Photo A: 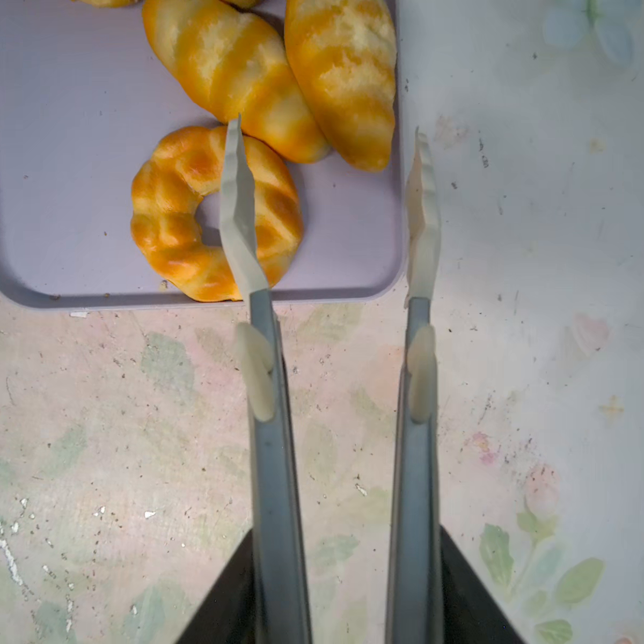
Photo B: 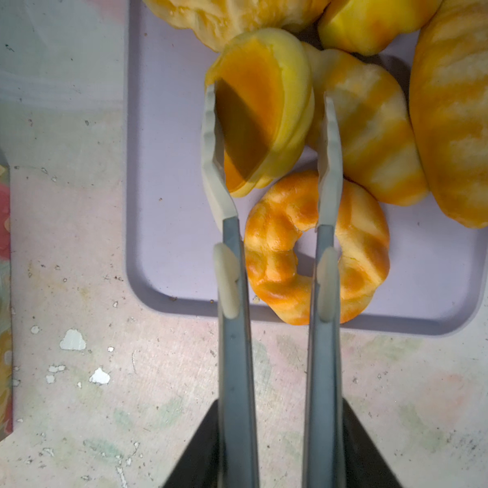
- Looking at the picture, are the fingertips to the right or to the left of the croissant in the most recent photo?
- Left
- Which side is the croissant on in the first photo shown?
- Left
